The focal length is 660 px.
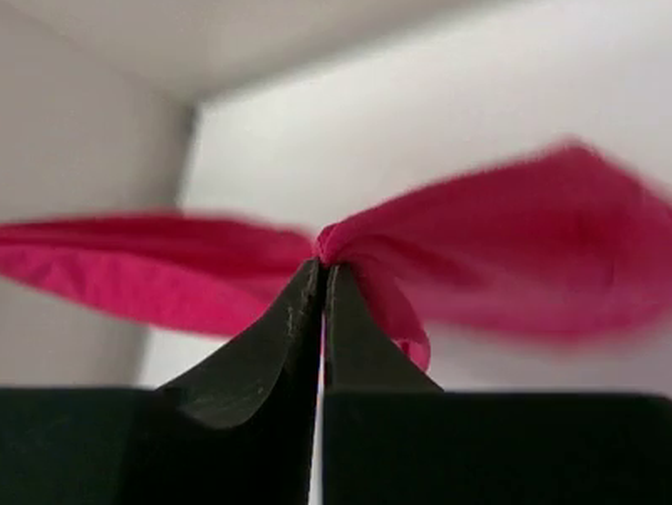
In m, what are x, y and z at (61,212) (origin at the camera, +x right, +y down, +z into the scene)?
(-0.385, -0.057, 0.926)

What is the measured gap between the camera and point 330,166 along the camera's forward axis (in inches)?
30.97

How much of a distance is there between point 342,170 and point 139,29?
0.380 metres

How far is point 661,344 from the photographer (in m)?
0.501

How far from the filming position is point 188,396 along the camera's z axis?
3.03 inches

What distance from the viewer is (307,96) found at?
853 millimetres

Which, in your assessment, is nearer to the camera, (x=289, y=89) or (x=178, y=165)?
(x=289, y=89)

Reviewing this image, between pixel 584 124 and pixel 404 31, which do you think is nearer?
pixel 584 124

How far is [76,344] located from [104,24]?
1.473 feet

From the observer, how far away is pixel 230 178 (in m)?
0.908

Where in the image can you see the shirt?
(538, 247)

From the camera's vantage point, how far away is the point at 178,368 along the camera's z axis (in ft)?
2.857

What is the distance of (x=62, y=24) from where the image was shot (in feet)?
2.987

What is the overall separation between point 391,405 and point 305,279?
98mm

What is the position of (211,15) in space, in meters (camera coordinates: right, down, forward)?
(-0.165, -0.314, 0.853)

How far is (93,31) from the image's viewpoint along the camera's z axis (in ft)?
3.025

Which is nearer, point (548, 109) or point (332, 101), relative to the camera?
point (548, 109)

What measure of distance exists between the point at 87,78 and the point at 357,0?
0.435 meters
